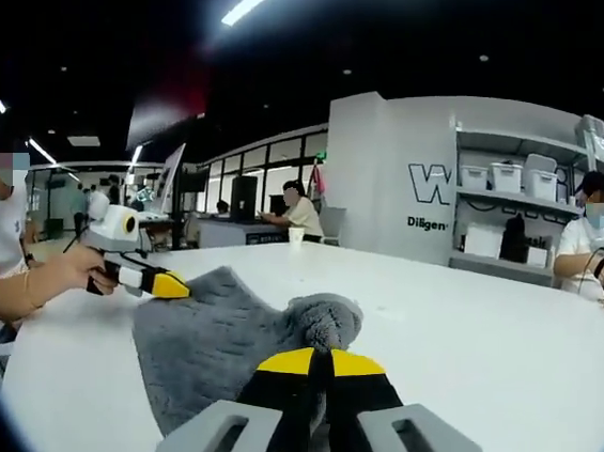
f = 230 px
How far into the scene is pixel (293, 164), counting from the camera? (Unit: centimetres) 433.2 cm
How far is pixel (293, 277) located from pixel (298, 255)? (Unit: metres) 0.274 m
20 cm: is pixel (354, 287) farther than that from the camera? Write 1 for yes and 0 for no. 1
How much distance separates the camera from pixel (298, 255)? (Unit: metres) 0.827 m
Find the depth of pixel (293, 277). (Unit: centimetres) 55.4 cm
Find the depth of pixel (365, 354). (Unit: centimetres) 23.3 cm
